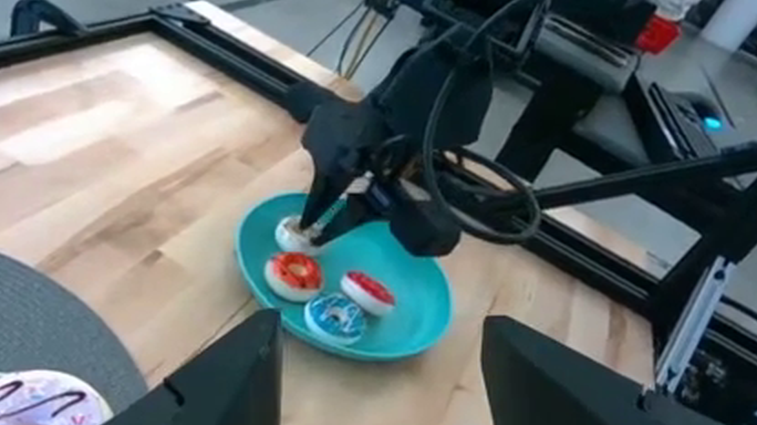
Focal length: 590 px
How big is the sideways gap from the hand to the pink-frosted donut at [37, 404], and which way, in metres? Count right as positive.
-0.171
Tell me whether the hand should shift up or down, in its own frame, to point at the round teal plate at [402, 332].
down
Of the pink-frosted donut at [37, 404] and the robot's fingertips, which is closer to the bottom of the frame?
The pink-frosted donut at [37, 404]
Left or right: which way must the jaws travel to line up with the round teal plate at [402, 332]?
right
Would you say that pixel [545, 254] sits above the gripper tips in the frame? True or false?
True
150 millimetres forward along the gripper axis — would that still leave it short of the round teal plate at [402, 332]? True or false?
True
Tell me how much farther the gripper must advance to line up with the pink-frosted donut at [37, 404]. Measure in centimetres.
16.9
